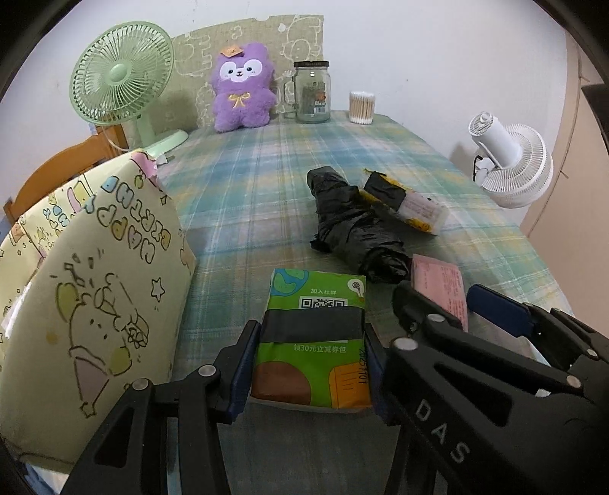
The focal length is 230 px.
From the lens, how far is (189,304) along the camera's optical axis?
0.146 meters

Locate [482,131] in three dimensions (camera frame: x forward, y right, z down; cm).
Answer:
(39.3, 44.4, -34.0)

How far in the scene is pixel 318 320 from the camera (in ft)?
0.349

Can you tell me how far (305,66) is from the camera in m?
0.332

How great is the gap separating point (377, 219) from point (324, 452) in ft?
0.489

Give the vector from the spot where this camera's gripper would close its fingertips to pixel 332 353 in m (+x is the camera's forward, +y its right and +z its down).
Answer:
(-0.035, 0.011, 0.003)

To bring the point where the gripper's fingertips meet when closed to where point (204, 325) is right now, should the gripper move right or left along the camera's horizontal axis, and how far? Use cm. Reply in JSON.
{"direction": "left", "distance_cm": 6.4}

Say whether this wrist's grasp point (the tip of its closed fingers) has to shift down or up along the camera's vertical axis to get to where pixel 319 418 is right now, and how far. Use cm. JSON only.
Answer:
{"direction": "down", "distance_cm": 4.1}

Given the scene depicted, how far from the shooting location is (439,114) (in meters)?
0.504

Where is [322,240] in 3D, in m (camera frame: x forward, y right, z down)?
(0.168, 0.011, -0.019)

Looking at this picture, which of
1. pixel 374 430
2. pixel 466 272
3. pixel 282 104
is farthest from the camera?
pixel 282 104

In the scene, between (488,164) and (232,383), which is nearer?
(232,383)

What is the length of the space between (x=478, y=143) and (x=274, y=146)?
535 millimetres

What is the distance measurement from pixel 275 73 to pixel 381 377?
0.613 m

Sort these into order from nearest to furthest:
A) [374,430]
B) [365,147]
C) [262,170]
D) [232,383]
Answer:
1. [232,383]
2. [374,430]
3. [262,170]
4. [365,147]

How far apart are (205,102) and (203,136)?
13.4cm

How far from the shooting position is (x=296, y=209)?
211 millimetres

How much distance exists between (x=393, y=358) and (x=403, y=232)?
14.6 cm

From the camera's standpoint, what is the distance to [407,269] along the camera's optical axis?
0.135m

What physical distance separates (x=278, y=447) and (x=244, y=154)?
0.351 metres

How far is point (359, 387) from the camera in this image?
86 millimetres

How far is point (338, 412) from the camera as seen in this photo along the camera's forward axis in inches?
3.49

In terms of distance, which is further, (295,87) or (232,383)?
(295,87)

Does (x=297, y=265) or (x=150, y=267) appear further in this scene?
(x=297, y=265)

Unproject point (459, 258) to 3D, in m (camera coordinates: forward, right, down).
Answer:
(0.166, 0.127, -0.007)

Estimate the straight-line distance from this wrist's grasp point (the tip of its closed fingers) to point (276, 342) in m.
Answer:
0.034

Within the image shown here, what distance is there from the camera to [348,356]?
94mm
